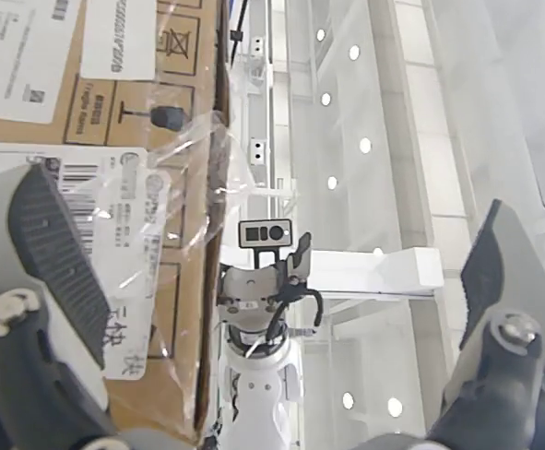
Estimate the true distance between the point at (290,173) and the point at (200,382).
A) 7.7 m
B) 11.5 m
Answer: A
In terms of depth, which comes first from the camera: the point at (200,382) or the point at (439,52)?
A) the point at (439,52)
B) the point at (200,382)
Answer: B
The point at (511,9) to the point at (102,210), how far?
A) 13.6 m
B) 7.1 m
C) 3.7 m
D) 26.2 m
Answer: B
